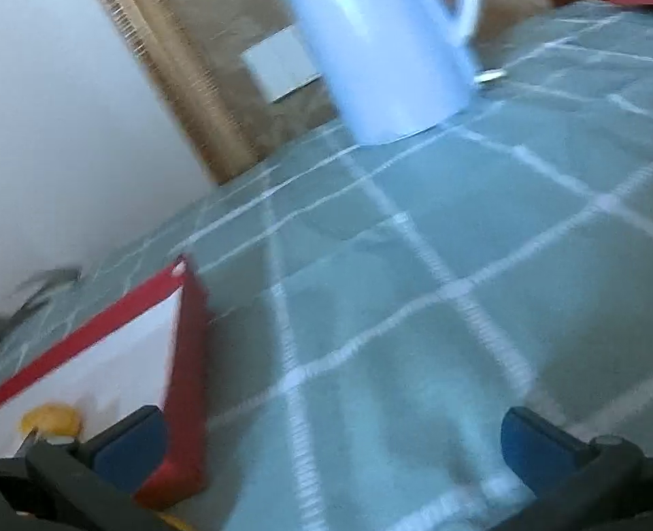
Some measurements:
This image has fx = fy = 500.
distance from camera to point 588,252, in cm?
approximately 20.1 cm
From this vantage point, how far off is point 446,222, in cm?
approximately 28.7 cm
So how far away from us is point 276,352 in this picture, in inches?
approximately 10.3 in
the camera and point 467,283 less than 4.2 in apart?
no
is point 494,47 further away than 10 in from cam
yes
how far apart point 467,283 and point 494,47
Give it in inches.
approximately 19.4 in
